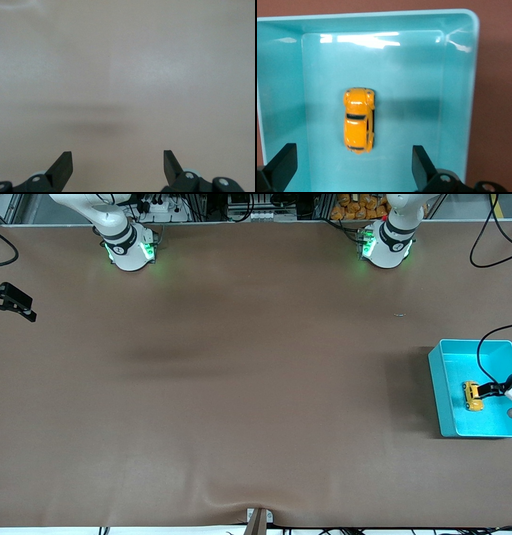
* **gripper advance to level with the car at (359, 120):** 11.7 cm.
